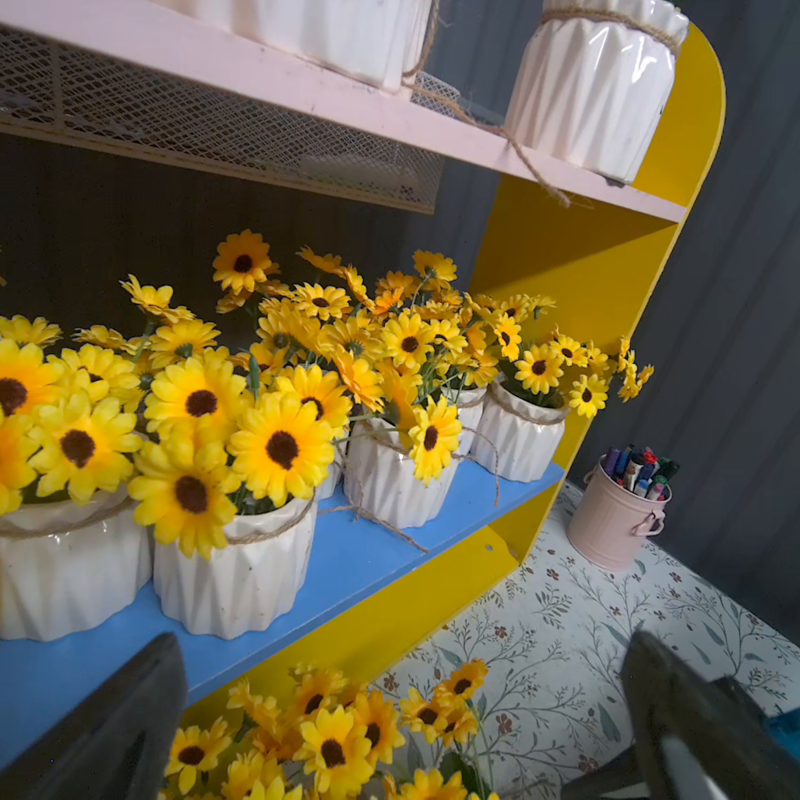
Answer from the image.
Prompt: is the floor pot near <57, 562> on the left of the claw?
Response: Yep

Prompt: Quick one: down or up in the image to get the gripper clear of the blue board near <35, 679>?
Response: up

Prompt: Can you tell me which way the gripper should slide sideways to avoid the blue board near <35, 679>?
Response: right

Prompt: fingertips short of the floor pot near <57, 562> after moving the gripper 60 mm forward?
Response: Yep

